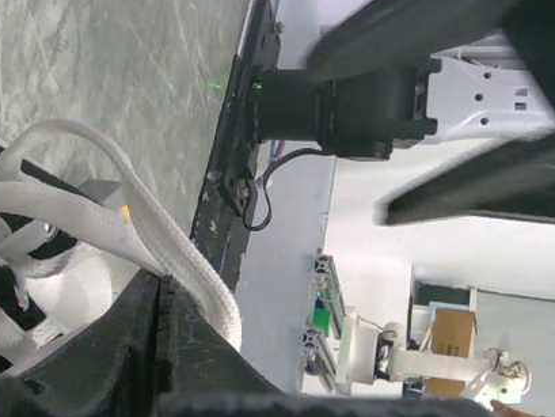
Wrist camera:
viewer distance to the point at (x=240, y=182) = 50.6 centimetres.
measured depth of the point at (x=312, y=272) = 93.2 centimetres.
the point at (x=151, y=2) ↔ the point at (x=97, y=55) distance = 7.2 centimetres.
depth to the point at (x=151, y=2) = 34.2 centimetres.
